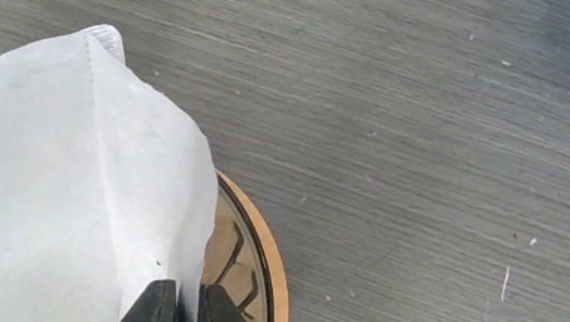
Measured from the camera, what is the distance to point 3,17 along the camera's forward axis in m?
0.349

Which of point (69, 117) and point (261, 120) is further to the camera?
point (261, 120)

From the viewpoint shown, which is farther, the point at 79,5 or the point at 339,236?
the point at 79,5

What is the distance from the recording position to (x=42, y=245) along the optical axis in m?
0.139

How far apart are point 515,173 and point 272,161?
0.120m

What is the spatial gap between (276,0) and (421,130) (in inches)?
4.01

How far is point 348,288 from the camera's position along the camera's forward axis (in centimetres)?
32.5

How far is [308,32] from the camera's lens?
351 millimetres

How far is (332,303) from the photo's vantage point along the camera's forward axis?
32.3 cm

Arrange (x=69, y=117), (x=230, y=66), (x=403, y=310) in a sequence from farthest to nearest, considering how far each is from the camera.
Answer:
(x=230, y=66), (x=403, y=310), (x=69, y=117)

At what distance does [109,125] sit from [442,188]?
0.232m

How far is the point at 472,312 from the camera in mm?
324

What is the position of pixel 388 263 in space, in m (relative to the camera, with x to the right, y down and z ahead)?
(0.050, 0.051, 0.328)

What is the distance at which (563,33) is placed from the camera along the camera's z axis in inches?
13.91

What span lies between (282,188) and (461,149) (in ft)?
0.300

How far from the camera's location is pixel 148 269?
14.2cm

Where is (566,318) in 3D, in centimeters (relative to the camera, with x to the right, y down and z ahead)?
(13.4, 7.6, 32.5)

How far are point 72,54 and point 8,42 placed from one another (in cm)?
24.8

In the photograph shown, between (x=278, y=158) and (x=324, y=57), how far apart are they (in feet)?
0.193

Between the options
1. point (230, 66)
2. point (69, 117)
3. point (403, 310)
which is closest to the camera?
point (69, 117)

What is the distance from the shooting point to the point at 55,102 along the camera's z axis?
13.0cm

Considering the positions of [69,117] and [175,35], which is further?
[175,35]

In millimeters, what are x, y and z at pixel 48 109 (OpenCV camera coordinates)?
(-49, -11, 130)
